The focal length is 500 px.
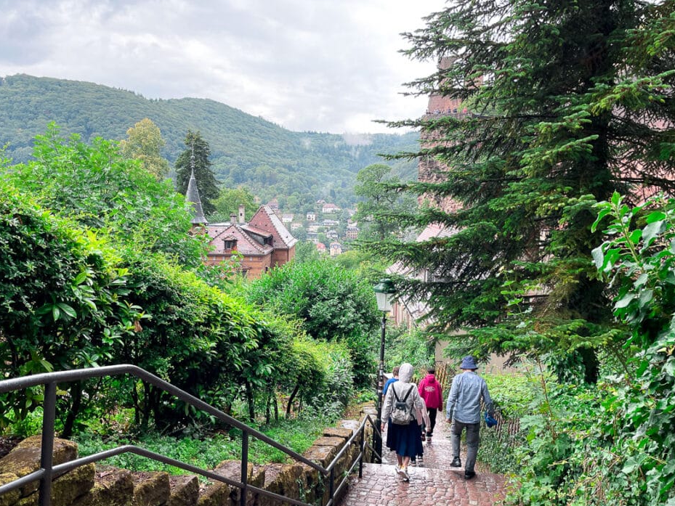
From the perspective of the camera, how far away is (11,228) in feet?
9.95

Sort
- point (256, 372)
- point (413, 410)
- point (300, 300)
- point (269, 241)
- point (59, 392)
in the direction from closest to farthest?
point (59, 392) → point (256, 372) → point (413, 410) → point (300, 300) → point (269, 241)

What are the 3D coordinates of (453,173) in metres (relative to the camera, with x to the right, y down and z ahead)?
(1.95, -1.33, 8.44)

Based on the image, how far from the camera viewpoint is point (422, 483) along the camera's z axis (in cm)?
705

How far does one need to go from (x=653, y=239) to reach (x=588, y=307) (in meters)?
5.38

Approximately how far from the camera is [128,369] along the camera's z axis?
214cm

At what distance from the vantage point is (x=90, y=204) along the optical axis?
717 cm

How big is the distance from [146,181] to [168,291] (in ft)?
14.3

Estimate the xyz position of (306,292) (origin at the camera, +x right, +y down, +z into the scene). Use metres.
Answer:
(-0.89, 1.16, 14.42)

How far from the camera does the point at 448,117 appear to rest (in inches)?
315

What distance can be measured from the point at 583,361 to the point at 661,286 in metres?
4.49

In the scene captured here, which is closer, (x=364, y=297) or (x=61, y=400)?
(x=61, y=400)

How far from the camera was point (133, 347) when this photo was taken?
4599 mm

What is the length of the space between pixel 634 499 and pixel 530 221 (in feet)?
17.7

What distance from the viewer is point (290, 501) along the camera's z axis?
156 inches

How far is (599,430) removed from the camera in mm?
3588

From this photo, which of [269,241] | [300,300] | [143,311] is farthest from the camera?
[269,241]

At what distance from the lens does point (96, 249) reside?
3.60 m

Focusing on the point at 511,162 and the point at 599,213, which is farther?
the point at 511,162

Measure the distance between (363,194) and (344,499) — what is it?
146 ft

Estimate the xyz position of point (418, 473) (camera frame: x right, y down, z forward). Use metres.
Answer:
(1.21, 3.33, 7.53)

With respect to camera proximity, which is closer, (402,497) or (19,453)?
(19,453)

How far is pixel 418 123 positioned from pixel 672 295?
6.53 metres
